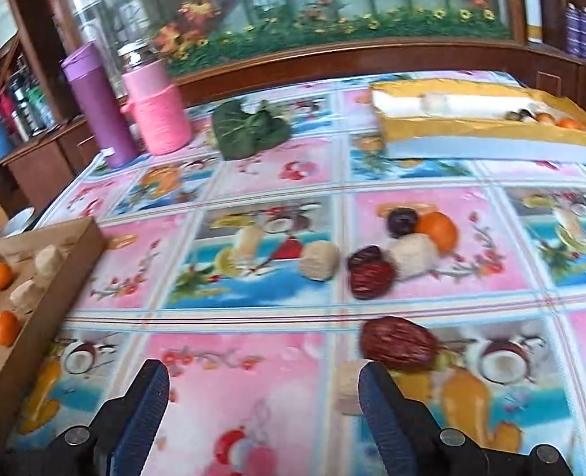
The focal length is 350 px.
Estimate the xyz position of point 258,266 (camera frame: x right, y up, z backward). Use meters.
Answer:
(-0.027, -0.022, -0.271)

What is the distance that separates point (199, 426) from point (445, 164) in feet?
1.079

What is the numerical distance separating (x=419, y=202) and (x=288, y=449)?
228mm

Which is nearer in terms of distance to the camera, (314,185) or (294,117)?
(314,185)

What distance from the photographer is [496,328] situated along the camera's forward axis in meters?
0.186

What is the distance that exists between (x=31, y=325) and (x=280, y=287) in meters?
0.203

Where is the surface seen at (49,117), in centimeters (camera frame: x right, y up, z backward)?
(-120.3, 64.9, -139.5)

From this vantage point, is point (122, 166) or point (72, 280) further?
point (122, 166)

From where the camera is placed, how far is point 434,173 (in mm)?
330

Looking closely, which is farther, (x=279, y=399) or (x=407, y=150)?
(x=407, y=150)

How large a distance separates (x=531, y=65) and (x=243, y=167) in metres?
1.349

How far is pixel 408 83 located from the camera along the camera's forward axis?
1.535 ft

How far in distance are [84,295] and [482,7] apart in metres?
1.549

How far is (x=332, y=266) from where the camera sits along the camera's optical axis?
241 mm

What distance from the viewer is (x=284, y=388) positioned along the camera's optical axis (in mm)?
185

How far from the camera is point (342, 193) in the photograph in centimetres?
32.7

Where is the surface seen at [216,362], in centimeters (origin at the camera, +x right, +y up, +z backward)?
(-4.8, -7.7, -20.7)

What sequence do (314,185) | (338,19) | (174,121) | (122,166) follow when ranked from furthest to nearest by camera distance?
1. (338,19)
2. (122,166)
3. (174,121)
4. (314,185)

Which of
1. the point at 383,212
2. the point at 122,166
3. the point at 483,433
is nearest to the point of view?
the point at 483,433

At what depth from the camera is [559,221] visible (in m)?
0.246

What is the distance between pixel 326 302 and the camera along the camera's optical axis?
0.231 meters

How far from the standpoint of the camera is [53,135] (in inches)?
51.01

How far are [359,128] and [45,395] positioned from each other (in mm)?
454
